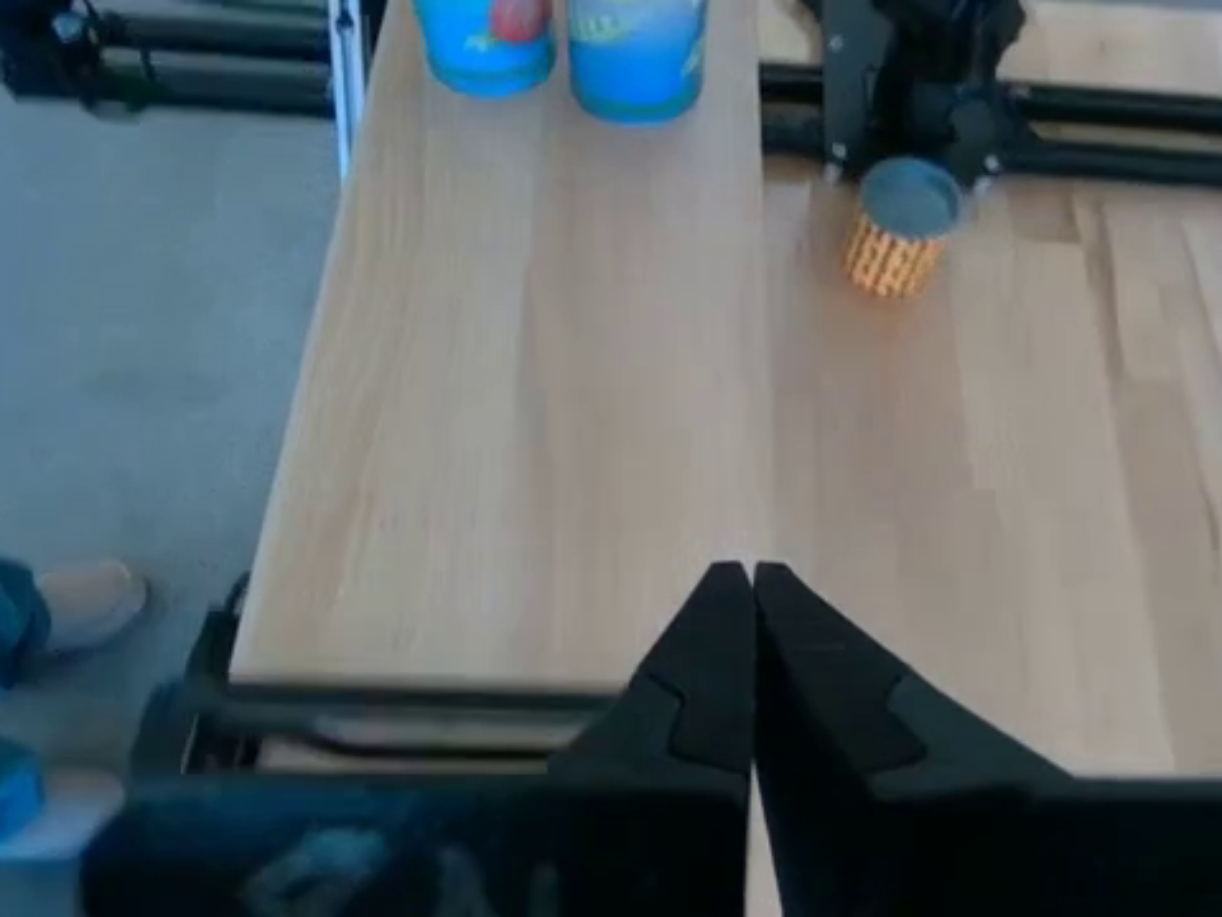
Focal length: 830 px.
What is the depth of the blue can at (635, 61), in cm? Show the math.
Physical size ~ 6.1 cm
Opposite edges: (571, 61), (701, 61)
Apparent size = 701 - 571 = 130 px
Distance = focal length * physical size / apparent size = 830 * 6.1 / 130 = 38.9 cm
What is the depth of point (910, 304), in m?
0.550
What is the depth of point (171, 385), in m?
1.383
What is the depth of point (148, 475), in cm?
131.4
